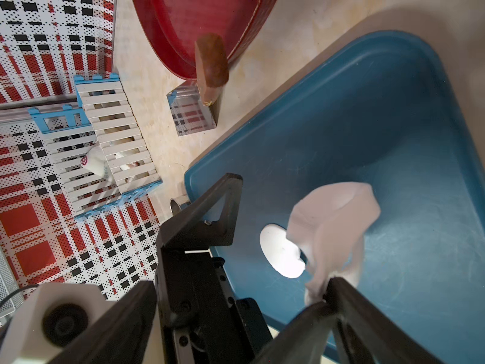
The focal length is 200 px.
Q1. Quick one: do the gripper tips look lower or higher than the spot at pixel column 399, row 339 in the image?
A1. Higher.

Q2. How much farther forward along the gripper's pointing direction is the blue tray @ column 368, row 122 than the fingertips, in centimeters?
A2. 8.1 cm.

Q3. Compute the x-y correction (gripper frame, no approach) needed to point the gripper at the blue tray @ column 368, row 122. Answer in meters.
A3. 0.090 m right; 0.058 m up.

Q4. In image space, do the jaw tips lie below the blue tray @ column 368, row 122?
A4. Yes.

